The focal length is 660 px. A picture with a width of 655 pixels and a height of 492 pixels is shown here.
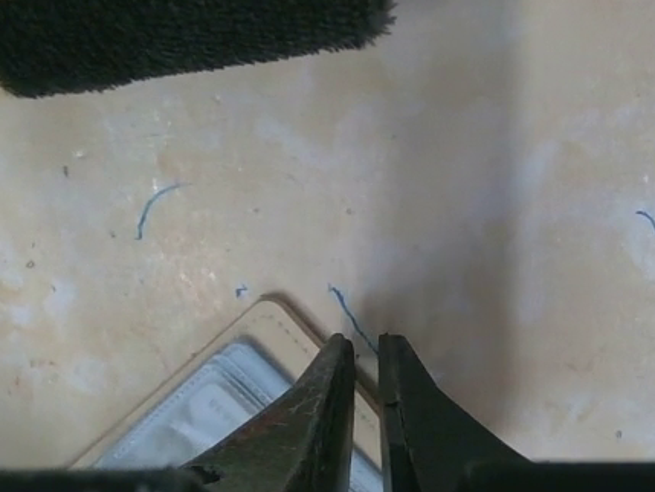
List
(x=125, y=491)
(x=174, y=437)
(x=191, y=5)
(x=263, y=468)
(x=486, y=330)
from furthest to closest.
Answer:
1. (x=174, y=437)
2. (x=486, y=330)
3. (x=191, y=5)
4. (x=263, y=468)
5. (x=125, y=491)

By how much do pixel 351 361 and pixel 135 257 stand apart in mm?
59

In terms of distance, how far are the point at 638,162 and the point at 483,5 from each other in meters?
0.042

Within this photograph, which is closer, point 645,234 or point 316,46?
point 316,46

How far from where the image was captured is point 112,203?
0.525ft

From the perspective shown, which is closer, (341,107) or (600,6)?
(600,6)

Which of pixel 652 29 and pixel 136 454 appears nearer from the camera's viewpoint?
pixel 652 29

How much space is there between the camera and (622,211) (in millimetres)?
127

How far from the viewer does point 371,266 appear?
0.146 metres

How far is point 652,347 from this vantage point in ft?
0.439

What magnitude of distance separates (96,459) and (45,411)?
1.9 cm

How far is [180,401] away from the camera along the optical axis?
0.174 meters

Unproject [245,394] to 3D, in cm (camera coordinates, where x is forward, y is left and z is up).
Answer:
(16.8, 2.0, -3.7)

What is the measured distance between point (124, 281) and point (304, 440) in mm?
94

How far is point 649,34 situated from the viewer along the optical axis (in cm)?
11.5

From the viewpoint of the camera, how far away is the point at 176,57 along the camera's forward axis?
0.105 meters

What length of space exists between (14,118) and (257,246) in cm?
6.4

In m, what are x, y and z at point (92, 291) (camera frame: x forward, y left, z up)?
(0.170, 0.058, -0.011)

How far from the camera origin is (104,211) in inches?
6.35

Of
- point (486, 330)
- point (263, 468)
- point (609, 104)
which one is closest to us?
point (263, 468)

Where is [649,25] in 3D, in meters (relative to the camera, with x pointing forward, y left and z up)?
(0.114, -0.058, 0.040)

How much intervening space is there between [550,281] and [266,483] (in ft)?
0.281

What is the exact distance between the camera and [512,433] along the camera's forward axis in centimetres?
15.0
